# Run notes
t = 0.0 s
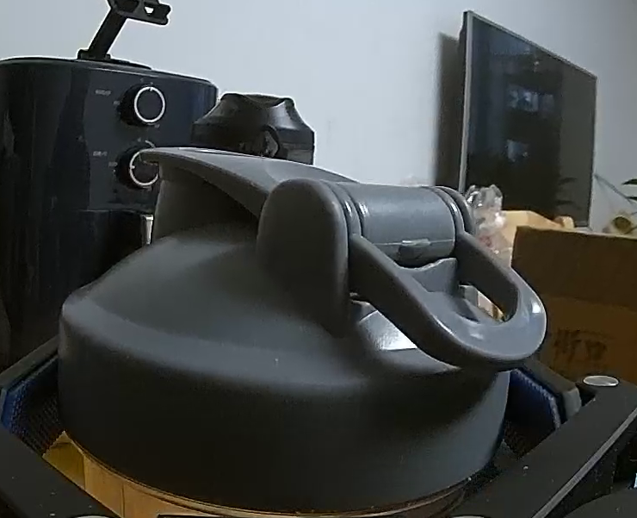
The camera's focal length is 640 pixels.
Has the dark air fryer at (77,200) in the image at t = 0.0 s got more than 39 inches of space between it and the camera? no
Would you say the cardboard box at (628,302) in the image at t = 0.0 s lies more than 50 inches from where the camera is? no
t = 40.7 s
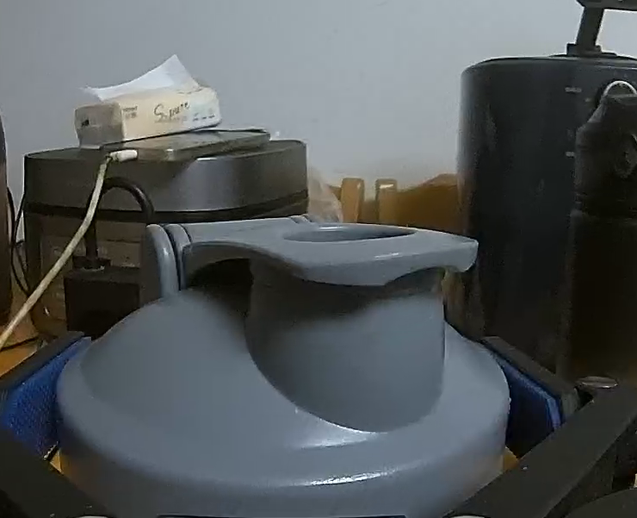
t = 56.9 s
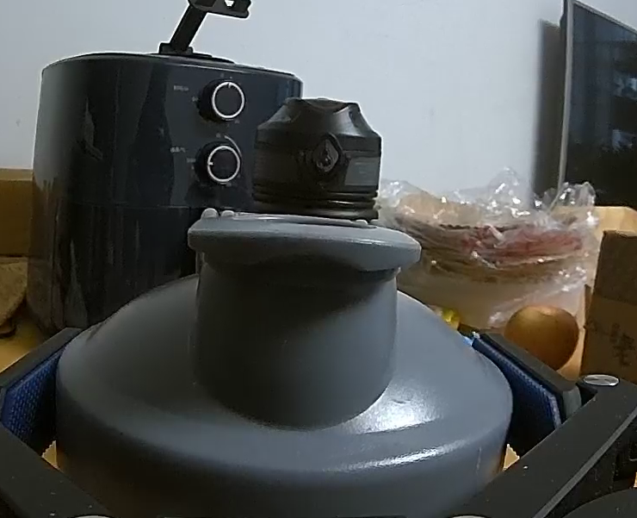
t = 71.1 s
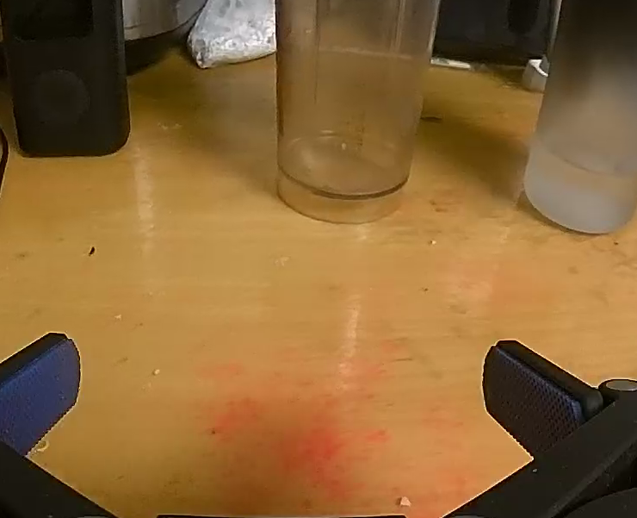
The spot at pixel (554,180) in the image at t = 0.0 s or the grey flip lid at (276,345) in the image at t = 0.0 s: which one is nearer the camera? the grey flip lid at (276,345) in the image at t = 0.0 s
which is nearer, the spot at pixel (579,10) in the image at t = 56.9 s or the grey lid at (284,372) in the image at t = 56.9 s the grey lid at (284,372) in the image at t = 56.9 s
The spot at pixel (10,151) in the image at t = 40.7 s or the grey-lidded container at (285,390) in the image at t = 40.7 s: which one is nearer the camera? the grey-lidded container at (285,390) in the image at t = 40.7 s
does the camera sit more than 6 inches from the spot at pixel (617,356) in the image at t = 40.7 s yes
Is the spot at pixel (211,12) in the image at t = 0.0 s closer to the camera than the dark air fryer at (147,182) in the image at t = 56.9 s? no
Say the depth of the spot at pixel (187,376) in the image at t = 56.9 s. 3.8 inches
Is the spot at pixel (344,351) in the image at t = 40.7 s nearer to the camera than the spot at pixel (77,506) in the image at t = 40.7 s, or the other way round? the spot at pixel (77,506) in the image at t = 40.7 s
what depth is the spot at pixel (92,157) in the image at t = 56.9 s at 21.7 inches
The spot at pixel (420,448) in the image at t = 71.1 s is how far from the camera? 9.3 inches
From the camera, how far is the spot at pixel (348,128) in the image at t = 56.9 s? 13.2 inches
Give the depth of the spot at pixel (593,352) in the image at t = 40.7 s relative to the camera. 11.8 inches
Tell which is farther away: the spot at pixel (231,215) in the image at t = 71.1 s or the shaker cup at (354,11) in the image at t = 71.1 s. the spot at pixel (231,215) in the image at t = 71.1 s
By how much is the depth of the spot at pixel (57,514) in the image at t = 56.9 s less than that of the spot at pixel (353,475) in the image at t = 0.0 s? 0.8 inches
